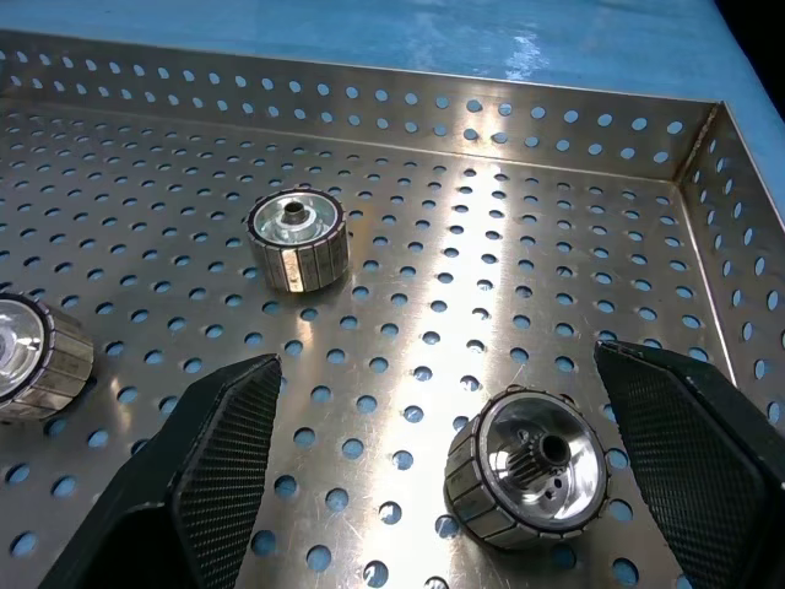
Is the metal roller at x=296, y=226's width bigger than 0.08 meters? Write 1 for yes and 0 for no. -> 0
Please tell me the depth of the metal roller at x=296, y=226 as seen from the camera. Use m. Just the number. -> 0.180
